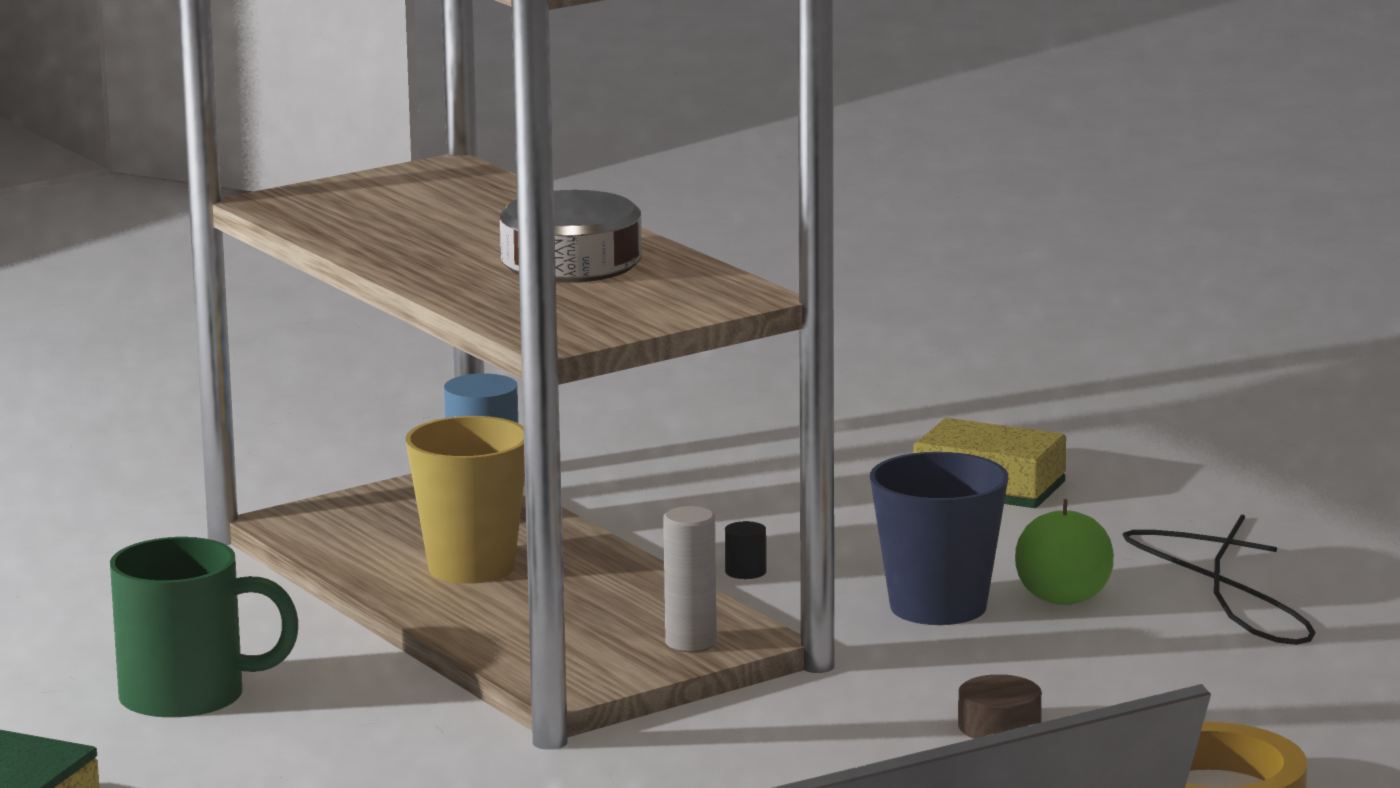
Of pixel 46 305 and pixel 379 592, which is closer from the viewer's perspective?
pixel 379 592

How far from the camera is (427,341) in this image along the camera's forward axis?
3.076 metres

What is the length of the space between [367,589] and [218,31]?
969 mm

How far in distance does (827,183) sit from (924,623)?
12.56 inches

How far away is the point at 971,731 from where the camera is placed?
7.791ft

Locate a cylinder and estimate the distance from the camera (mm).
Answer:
(745,550), 2608 mm

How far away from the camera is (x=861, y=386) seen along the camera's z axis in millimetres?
2966

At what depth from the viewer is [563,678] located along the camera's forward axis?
7.744ft

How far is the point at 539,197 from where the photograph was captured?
7.417 ft

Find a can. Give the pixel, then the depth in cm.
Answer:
(583, 235), 243.1 cm

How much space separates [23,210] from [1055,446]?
1.060 metres

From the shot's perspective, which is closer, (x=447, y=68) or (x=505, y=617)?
(x=505, y=617)

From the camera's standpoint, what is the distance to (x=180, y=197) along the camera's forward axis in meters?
3.445

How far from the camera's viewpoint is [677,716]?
7.913 ft

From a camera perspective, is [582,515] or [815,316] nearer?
[815,316]

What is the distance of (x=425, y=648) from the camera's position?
2.485 m

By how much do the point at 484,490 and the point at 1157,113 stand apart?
4.173 feet

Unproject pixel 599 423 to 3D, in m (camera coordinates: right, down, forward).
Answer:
(-0.071, 0.021, 2.898)

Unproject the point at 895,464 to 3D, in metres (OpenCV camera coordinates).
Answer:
(0.122, 0.044, 2.568)
